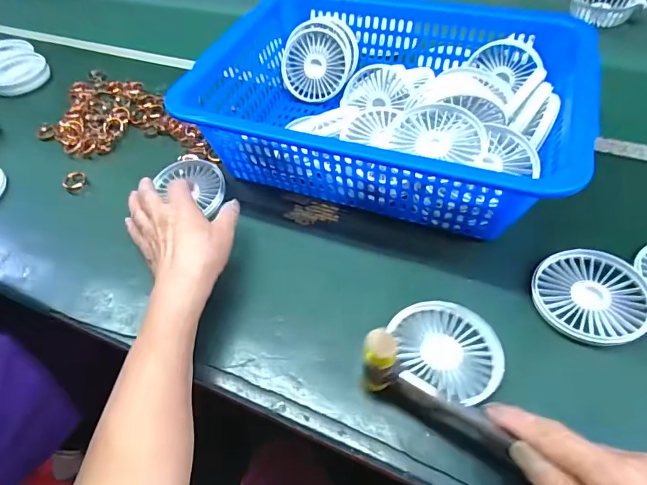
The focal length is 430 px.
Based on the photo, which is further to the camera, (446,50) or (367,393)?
(446,50)

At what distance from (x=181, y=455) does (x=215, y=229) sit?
0.595 feet

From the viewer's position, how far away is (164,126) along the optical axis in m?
0.56

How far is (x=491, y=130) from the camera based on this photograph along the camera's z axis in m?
0.42

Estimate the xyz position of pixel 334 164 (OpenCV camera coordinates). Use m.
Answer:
(0.010, -0.072, 0.400)

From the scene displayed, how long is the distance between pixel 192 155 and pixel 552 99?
15.16 inches

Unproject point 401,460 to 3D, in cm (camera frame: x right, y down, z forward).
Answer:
(5.6, 16.0, 32.1)

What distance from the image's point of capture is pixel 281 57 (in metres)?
0.56

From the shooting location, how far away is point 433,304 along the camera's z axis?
385mm

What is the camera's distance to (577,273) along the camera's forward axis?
15.55 inches

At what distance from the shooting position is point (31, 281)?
423 millimetres

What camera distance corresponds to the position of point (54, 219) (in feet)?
1.58

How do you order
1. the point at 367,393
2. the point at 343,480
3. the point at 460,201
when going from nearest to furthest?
the point at 367,393 < the point at 460,201 < the point at 343,480

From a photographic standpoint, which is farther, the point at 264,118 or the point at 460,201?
the point at 264,118

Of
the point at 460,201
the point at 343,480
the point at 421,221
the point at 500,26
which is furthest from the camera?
the point at 343,480

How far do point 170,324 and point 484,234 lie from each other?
0.29m

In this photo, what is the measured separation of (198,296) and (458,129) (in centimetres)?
27.9

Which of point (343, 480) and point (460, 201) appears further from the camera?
point (343, 480)

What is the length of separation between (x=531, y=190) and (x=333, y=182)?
0.569ft

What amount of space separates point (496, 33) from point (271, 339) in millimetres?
417

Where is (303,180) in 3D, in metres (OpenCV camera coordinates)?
(-0.021, -0.064, 0.441)

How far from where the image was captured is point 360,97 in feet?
1.67

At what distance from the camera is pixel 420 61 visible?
21.48 inches
